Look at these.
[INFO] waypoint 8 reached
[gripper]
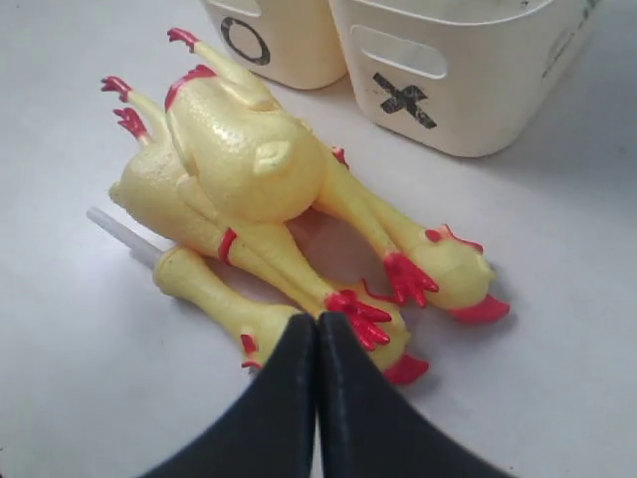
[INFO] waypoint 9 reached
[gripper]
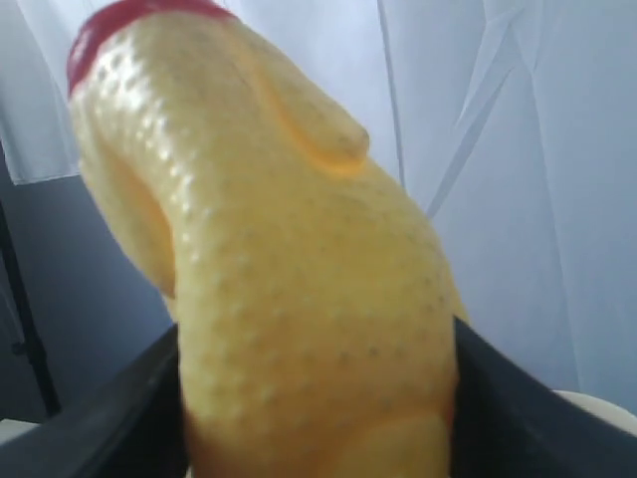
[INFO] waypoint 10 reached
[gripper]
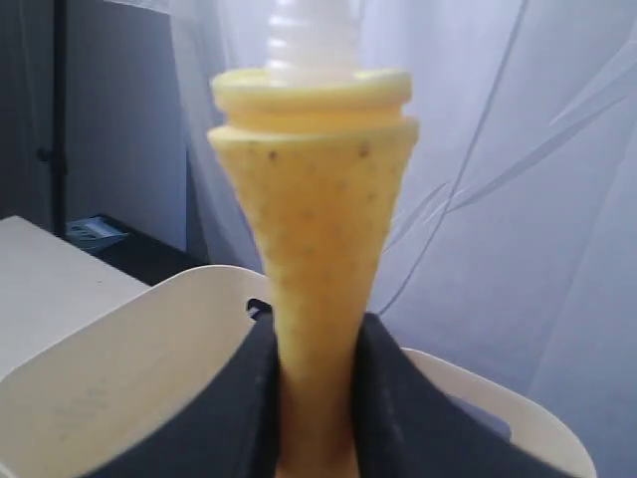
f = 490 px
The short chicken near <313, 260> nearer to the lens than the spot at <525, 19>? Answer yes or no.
yes
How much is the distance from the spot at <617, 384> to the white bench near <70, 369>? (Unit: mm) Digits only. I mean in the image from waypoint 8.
384
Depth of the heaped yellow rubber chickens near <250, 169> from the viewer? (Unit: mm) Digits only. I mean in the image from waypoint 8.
288
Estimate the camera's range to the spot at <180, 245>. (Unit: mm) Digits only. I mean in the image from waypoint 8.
387
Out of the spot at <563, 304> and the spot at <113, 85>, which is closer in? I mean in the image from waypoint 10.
spot at <563, 304>
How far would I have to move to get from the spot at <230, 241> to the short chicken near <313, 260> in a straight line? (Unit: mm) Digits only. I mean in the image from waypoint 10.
901
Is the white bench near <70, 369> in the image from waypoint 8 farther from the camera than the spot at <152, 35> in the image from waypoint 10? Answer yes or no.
no
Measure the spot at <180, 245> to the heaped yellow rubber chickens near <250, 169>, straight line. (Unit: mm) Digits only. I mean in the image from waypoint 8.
130
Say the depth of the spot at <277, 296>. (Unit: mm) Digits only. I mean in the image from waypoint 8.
374
